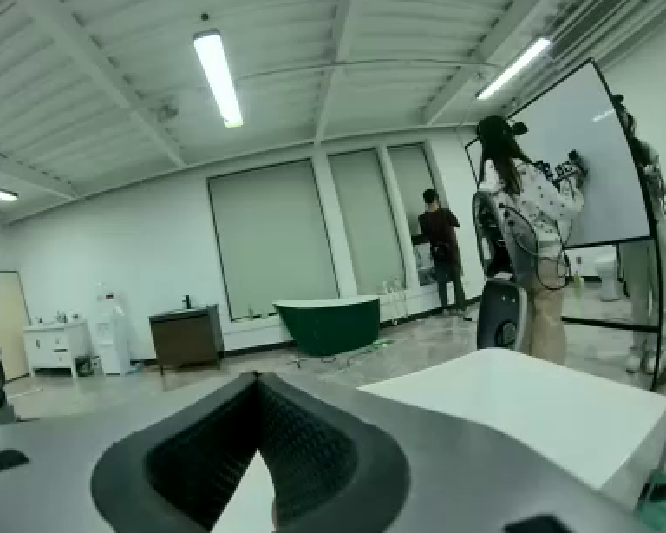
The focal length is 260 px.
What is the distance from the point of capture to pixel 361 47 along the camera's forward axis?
103.51 inches

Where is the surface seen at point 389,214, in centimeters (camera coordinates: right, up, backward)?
(98.8, 87.8, -459.4)

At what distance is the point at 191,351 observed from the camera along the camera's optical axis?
3.466 metres

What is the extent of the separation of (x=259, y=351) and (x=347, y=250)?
7.123 feet

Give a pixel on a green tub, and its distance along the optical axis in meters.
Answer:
[330, 323], 3.452 meters

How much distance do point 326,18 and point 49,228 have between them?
588.0 centimetres

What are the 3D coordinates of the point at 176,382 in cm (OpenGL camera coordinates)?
(-204.1, -168.0, -304.3)

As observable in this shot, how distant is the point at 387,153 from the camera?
4.520 m

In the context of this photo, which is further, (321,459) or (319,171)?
(319,171)

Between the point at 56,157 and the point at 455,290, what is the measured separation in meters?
6.816

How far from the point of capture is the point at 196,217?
12.534ft

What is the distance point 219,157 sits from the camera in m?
3.751

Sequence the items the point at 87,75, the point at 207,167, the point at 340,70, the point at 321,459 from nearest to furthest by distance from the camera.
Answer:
the point at 321,459 < the point at 87,75 < the point at 340,70 < the point at 207,167

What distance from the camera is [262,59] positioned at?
2.393m

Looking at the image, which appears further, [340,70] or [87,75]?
[340,70]

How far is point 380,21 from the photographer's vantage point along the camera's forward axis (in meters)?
2.285

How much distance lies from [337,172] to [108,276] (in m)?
4.455

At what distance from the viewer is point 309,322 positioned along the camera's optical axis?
136.49 inches
